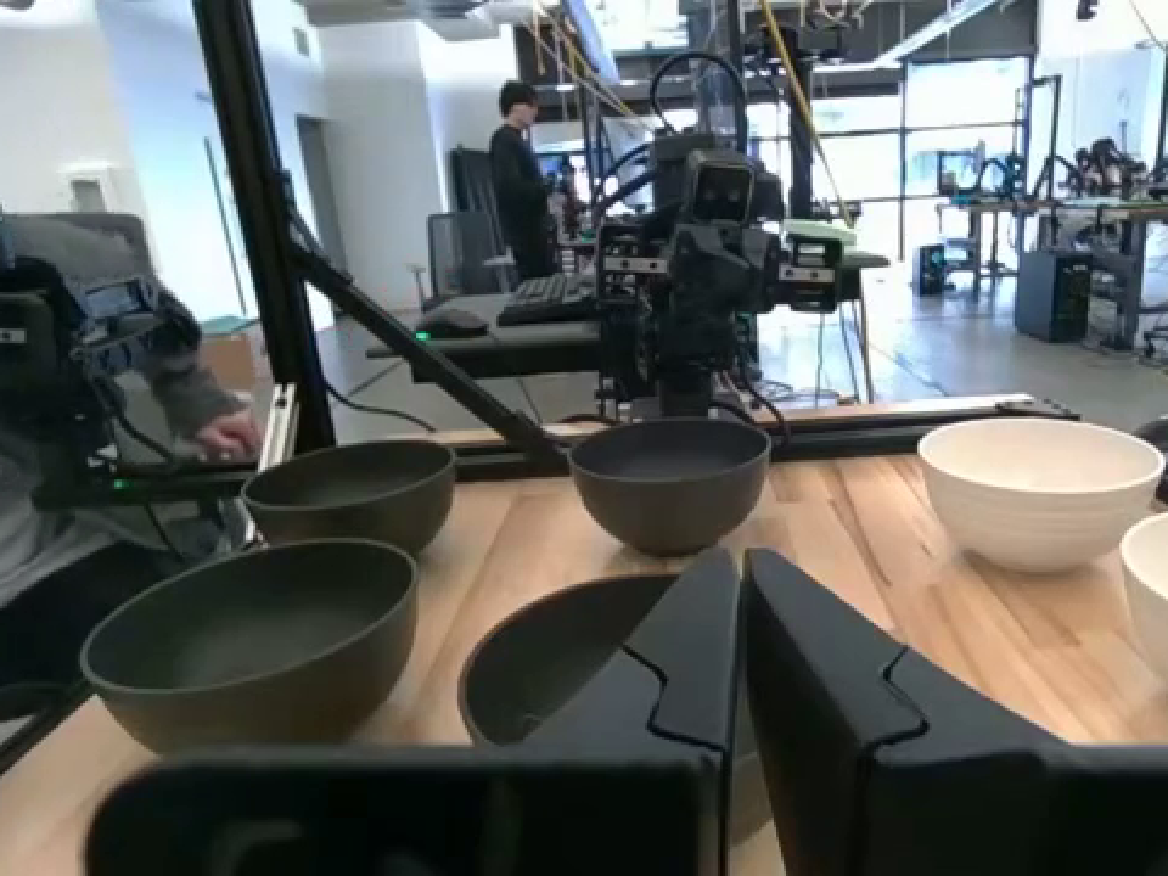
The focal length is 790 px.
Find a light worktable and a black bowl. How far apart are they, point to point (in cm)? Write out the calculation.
Light worktable: pixel (1028, 633), depth ≈ 45.6 cm
Black bowl: pixel (254, 643), depth ≈ 45.4 cm
Gap in the image plane ≈ 44.8 cm
Depth gap = 45.6 − 45.4 = 0.2 cm
Distance = √(gap in the image plane² + depth gap²) = √(44.8² + 0.2²) = 44.8 cm
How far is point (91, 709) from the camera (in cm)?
44.3
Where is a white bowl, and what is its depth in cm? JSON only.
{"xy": [1054, 509], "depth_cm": 47.0}
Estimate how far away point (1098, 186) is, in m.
4.720
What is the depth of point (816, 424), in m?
0.835
